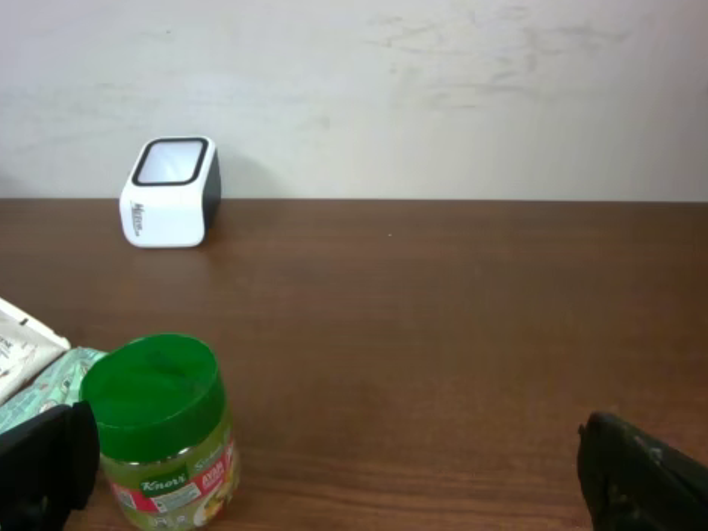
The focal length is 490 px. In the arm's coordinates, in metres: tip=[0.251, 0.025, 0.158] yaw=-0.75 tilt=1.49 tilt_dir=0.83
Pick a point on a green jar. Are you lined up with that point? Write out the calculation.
Green jar: at (153, 392)
Where the gripper would land if lowered straight down: below the image
Offset right in the image ~ -0.086 m
Offset up in the image ~ 0.102 m
Image right, in the arm's axes = (cos(yaw), sin(yaw)) = (cos(-0.75), sin(-0.75)) = (0.732, -0.682)
Image up, in the arm's axes = (-sin(yaw), cos(yaw)) = (0.682, 0.732)
Move = offset right * image right + offset up * image up = -0.086 * (0.732, -0.682) + 0.102 * (0.682, 0.732) = (0.007, 0.133) m
Goal = tip + move = (0.251, 0.025) + (0.007, 0.133) = (0.258, 0.158) m
Length of the move = sqrt(0.007**2 + 0.133**2) = 0.133 m
Lined up (within 0.02 m)? 0.133 >= 0.02, so no
